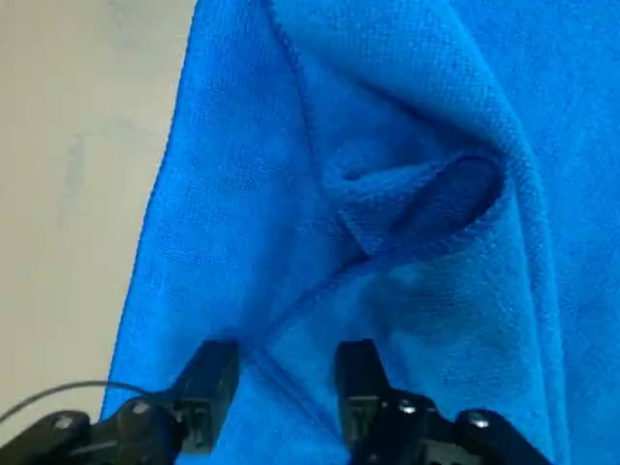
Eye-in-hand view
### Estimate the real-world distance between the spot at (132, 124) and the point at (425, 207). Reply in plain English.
About 0.123 meters apart.

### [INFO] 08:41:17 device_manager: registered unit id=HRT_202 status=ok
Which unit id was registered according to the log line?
The registered unit id is HRT_202.

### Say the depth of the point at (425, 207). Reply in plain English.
Its depth is about 0.143 meters.

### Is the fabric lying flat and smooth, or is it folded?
Folded and rumpled

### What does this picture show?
A rumpled blue cloth lies on a pale surface, with two black gripper fingers reaching in from the bottom edge.

